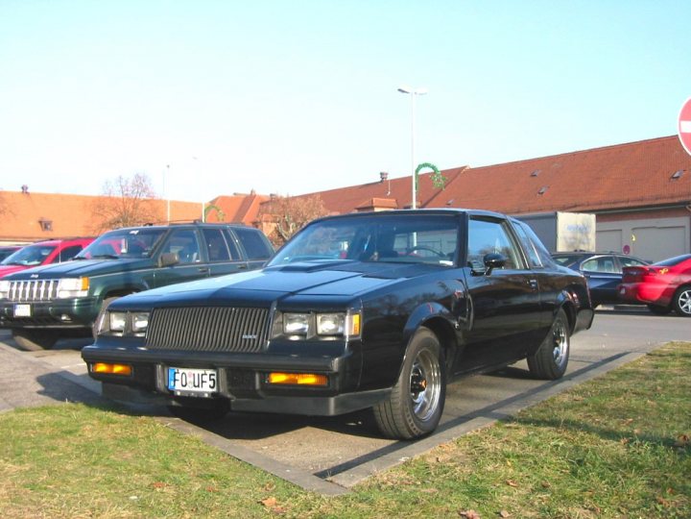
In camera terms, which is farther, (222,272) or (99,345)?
(222,272)

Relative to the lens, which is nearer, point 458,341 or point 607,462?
point 607,462

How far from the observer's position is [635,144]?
4912cm

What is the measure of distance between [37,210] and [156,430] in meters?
78.0

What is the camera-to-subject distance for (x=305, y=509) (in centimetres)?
379

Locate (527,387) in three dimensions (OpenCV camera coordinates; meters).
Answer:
(1.76, 1.24, 7.46)

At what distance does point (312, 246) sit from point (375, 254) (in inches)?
29.9

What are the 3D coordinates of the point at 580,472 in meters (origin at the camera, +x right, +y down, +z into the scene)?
(1.29, 1.17, 4.22)

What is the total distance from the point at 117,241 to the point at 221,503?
27.1 feet

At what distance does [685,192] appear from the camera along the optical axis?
4078cm

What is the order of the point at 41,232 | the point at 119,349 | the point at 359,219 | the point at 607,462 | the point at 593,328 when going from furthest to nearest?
the point at 41,232, the point at 593,328, the point at 359,219, the point at 119,349, the point at 607,462

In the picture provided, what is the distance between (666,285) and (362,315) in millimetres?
14402

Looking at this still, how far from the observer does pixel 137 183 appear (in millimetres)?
65062

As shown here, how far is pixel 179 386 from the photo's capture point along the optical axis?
4.97 m

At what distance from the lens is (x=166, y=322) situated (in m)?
5.22

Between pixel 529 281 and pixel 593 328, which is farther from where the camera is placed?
pixel 593 328

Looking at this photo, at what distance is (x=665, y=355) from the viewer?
9055 mm

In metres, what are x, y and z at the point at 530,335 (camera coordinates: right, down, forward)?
(1.72, 0.71, 7.17)

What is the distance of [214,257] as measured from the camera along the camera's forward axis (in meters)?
11.6

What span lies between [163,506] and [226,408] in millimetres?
1428

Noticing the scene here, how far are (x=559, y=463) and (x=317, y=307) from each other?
1686 mm

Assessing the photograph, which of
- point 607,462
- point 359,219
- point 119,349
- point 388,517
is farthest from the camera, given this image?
point 359,219

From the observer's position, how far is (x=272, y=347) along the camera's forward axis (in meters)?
4.72
